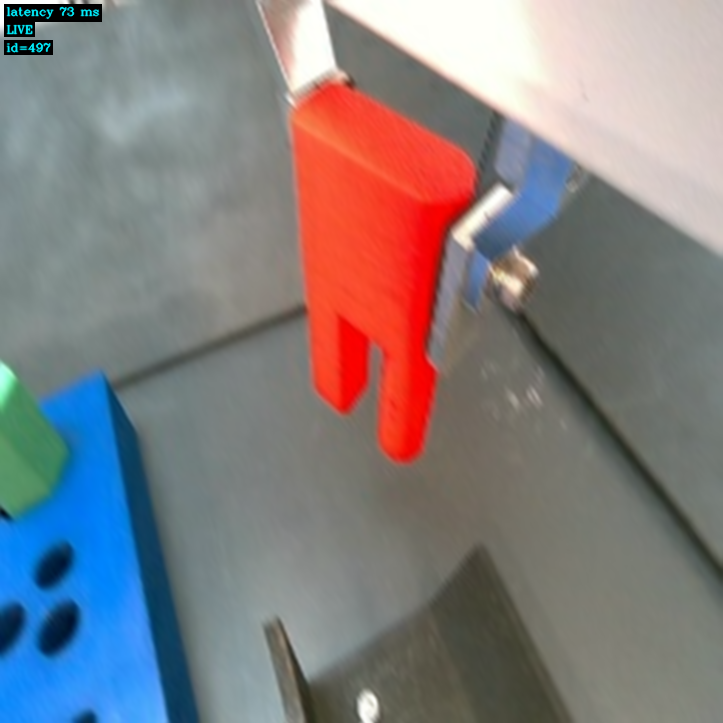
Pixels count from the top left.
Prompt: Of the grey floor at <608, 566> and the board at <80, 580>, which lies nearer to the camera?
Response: board

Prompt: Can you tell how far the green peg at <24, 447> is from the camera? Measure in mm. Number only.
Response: 223

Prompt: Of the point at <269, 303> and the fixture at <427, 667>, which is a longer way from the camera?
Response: point at <269, 303>

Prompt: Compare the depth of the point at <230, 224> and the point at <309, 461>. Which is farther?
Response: point at <230, 224>

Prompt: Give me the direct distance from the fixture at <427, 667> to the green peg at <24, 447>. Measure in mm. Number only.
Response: 222

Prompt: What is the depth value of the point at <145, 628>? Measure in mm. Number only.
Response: 199

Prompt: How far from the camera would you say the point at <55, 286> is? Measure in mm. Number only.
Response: 326

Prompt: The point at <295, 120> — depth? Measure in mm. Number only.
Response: 124

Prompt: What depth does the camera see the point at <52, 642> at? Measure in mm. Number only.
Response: 208

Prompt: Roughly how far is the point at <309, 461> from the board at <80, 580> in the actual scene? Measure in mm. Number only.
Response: 137

